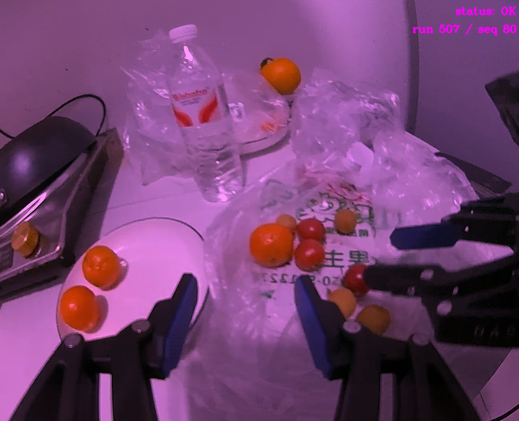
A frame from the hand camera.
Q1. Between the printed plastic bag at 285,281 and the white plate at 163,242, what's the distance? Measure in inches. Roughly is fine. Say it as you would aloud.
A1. five inches

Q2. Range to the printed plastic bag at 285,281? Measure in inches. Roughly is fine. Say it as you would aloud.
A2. eight inches

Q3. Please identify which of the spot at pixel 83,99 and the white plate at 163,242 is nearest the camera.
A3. the white plate at 163,242

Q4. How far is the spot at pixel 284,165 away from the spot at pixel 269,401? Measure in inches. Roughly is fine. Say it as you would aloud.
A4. nine inches

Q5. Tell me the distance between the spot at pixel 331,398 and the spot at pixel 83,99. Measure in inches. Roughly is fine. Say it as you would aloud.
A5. twenty-eight inches

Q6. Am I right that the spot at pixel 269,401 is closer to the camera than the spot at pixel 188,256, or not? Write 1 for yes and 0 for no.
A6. 1

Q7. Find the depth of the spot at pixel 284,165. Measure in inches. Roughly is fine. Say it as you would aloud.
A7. eleven inches

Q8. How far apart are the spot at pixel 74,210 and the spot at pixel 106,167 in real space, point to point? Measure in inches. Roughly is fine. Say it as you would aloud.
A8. eleven inches

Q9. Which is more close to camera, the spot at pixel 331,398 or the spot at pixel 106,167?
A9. the spot at pixel 331,398

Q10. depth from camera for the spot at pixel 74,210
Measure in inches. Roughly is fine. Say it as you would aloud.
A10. ten inches

